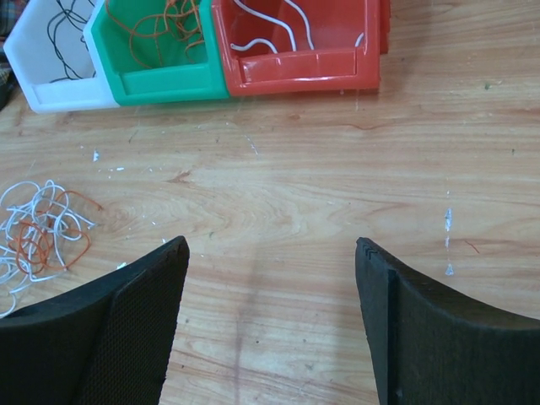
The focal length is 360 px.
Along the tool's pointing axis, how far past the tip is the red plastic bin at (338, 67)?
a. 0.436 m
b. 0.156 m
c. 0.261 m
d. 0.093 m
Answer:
b. 0.156 m
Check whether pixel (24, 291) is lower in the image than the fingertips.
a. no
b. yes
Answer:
b. yes
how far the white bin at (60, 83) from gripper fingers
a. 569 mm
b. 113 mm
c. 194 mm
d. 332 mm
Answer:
d. 332 mm
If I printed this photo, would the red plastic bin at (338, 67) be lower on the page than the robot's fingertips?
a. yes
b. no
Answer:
b. no
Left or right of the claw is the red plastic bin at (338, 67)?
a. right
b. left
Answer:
a. right
